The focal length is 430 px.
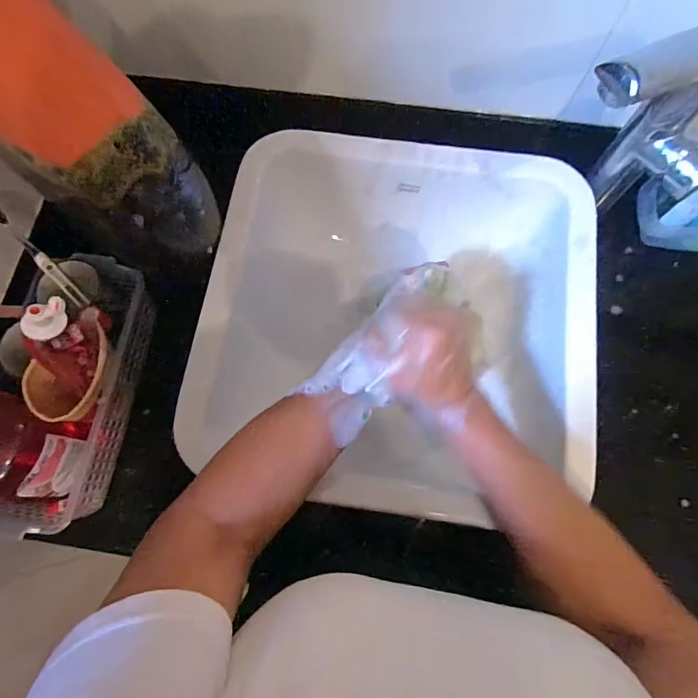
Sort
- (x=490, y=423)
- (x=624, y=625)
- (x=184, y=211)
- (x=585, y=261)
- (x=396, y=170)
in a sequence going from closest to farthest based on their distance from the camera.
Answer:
1. (x=624, y=625)
2. (x=490, y=423)
3. (x=184, y=211)
4. (x=585, y=261)
5. (x=396, y=170)

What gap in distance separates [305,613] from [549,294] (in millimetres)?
399

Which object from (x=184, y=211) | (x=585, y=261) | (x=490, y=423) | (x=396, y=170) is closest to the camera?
(x=490, y=423)

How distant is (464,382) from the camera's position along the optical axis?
0.34 m

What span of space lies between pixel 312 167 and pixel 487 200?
0.679 feet

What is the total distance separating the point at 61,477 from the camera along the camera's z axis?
0.45 meters

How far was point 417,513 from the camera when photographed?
36.1 centimetres

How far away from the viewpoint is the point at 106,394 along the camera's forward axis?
46.7 cm

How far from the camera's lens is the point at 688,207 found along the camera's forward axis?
0.54 metres

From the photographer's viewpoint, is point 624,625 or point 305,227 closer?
point 624,625

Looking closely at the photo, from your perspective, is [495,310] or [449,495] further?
[495,310]

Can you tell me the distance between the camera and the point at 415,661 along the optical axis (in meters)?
0.21

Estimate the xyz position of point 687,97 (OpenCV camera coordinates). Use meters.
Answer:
(0.290, -0.216, 0.368)

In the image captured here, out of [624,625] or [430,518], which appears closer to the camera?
[624,625]

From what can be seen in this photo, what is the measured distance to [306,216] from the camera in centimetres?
50.2

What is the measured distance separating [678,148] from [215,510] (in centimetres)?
50.7

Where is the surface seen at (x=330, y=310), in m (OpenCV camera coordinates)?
(-0.023, -0.049, 0.549)

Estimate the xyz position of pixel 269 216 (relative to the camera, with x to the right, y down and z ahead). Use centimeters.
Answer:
(-8.8, -14.7, 47.7)

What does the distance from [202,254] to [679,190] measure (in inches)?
18.39

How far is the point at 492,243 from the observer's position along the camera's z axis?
0.53 m

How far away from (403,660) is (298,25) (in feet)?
1.93

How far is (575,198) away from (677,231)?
226 mm

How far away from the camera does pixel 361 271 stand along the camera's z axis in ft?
1.82
